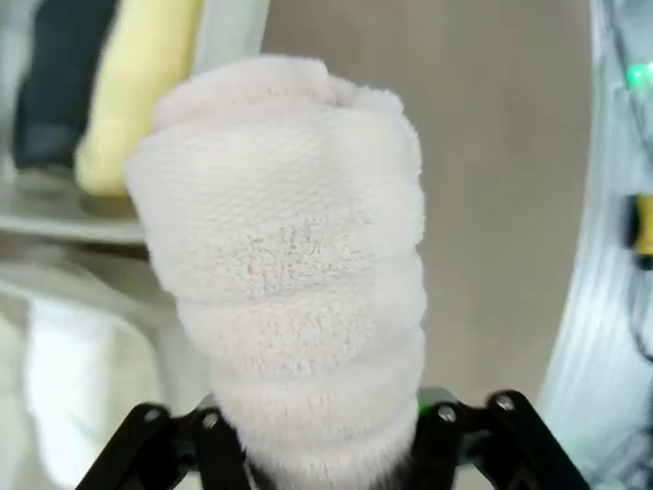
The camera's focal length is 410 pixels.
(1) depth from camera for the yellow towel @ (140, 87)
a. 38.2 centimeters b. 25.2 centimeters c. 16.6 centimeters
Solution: b
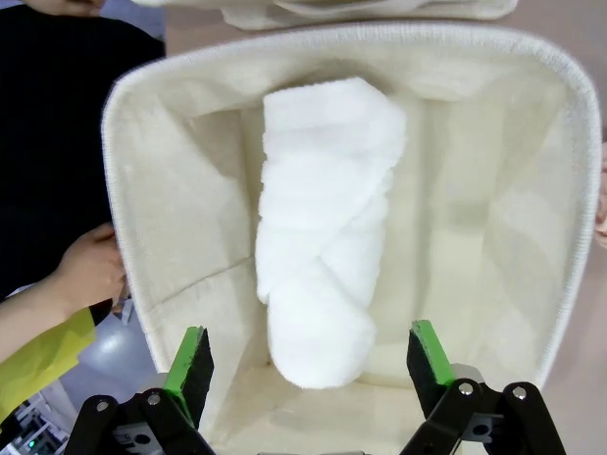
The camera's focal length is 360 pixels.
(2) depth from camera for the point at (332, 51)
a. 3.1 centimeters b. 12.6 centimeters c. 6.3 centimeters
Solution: b
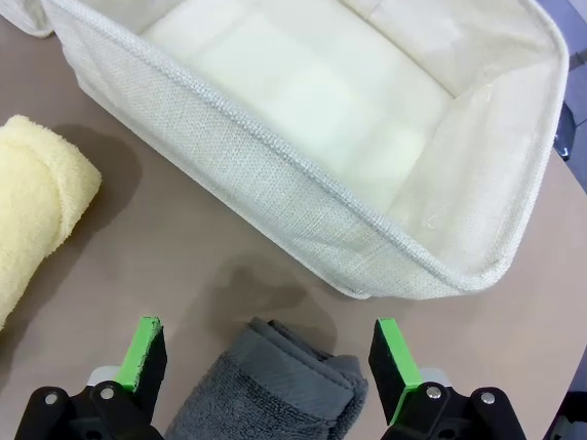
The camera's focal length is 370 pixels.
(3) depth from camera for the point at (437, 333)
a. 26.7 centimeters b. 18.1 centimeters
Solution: a
